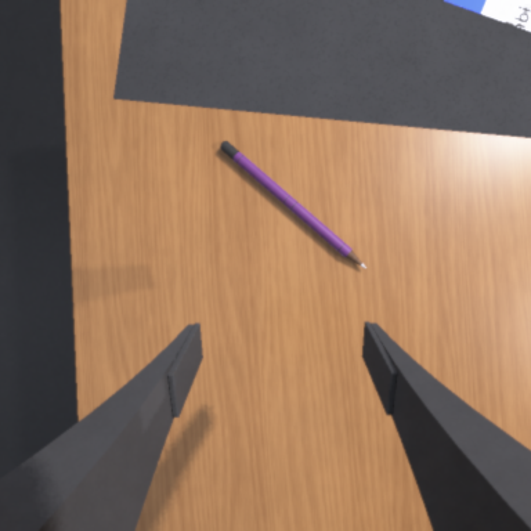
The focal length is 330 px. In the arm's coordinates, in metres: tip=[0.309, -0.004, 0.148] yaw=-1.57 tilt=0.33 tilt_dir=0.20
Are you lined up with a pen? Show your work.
Pen: pixel (289, 202)
Going straight down, the gripper lands at: (292, 309)
Error right in the image ≈ -0.002 m
Error up in the image ≈ 0.079 m
Image right, in the arm's axes = (cos(yaw), sin(yaw)) = (cos(-1.57), sin(-1.57)) = (0.001, -1.000)
Image up, in the arm's axes = (-sin(yaw), cos(yaw)) = (1.000, 0.001)
Move = error right * image right + error up * image up = -0.002 * (0.001, -1.000) + 0.079 * (1.000, 0.001) = (0.079, 0.002) m
New position = tip + move = (0.309, -0.004) + (0.079, 0.002) = (0.388, -0.002) m
Distance to move = sqrt(0.079^2 + 0.002^2) = 0.079 m
Lined up (within 0.02 m)? 0.079 >= 0.02, so no
